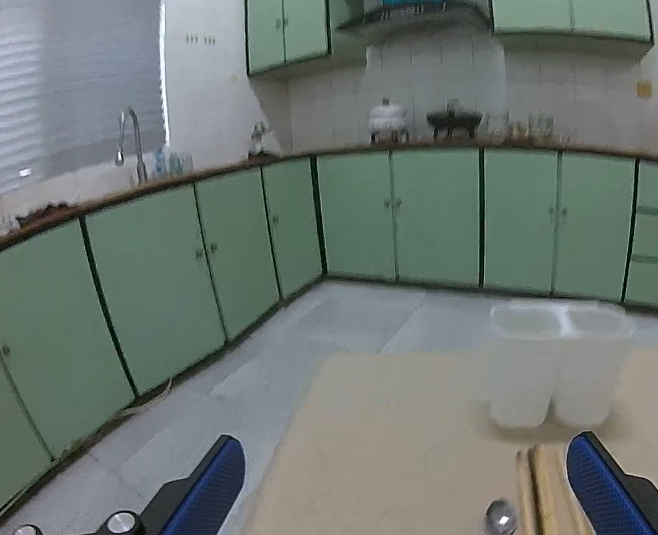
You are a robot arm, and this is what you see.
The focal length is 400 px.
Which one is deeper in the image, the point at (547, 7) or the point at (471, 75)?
Probably the point at (471, 75).
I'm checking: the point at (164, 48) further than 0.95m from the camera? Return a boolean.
True
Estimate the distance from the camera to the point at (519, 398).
The point at (519, 398) sits about 0.36m away.
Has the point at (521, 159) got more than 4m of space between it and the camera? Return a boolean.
False
